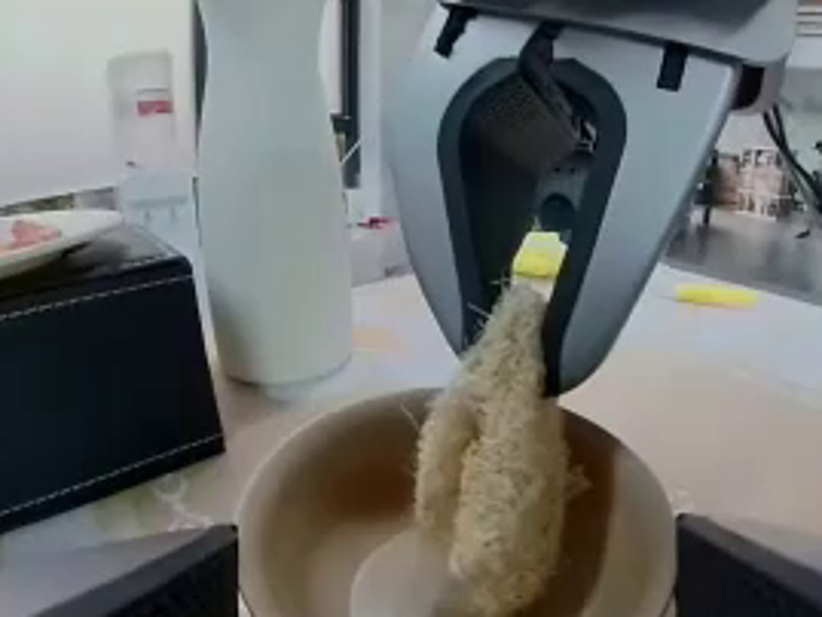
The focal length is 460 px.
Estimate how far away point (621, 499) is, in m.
0.131
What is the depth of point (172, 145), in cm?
170.3
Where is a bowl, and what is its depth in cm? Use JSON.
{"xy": [362, 606], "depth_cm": 12.8}
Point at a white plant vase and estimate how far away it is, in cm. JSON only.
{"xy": [273, 230], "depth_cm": 23.7}
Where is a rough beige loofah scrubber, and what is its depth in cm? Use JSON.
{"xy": [490, 474], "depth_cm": 12.3}
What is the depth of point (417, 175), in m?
0.142
